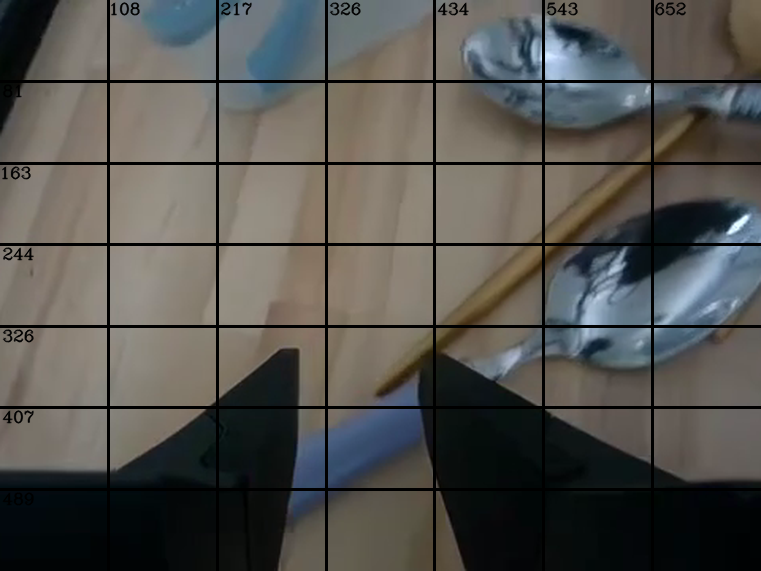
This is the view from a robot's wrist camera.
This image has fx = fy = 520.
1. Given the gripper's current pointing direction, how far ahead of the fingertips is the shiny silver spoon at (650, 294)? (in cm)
2.0
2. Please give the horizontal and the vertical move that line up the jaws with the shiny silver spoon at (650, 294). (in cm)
7.0 to the right, 1.2 up
